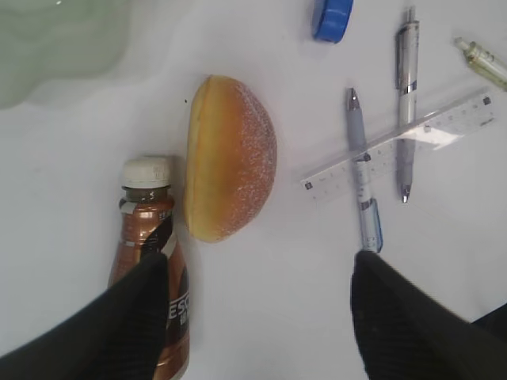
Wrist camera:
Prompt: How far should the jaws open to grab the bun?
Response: 0.059 m

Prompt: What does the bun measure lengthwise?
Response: 0.105 m

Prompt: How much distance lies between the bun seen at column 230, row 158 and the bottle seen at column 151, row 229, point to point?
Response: 0.075 m

